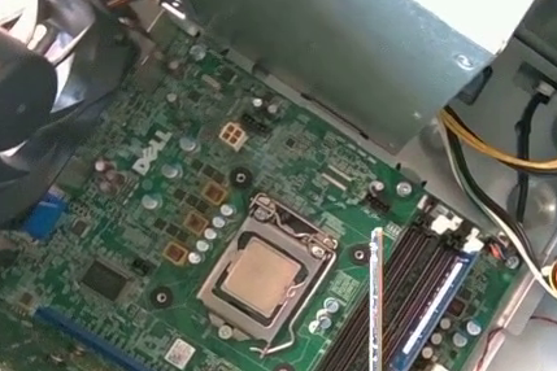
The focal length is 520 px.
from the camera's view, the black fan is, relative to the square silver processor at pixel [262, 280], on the left.
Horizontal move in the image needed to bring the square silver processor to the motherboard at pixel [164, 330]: left.
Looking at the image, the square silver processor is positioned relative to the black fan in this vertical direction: down.
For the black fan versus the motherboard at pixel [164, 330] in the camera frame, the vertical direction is up.
